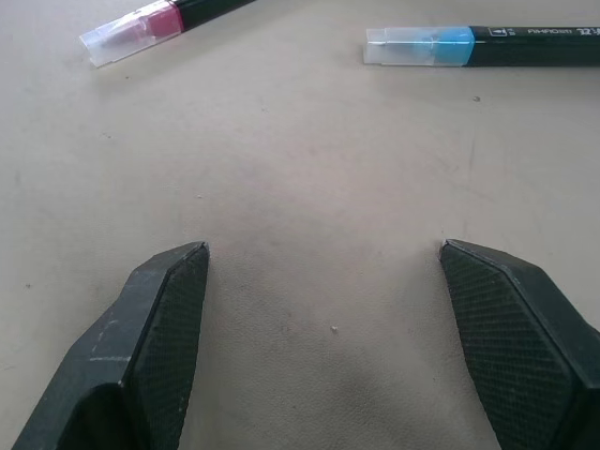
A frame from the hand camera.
**Question:** What's the z-distance of the pink-ended pen at (169, 17) from the camera? [centimetres]
**Answer:** 14.6 cm

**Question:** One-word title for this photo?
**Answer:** Pens

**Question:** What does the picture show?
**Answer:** Two dark gripper fingers reach over a plain greyish surface, with a pink-ended pen and a blue-ended pen lying near the top.

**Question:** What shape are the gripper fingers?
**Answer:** They are angular and taper towards their tips.

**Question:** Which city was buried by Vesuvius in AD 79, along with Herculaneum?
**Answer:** Pompeii

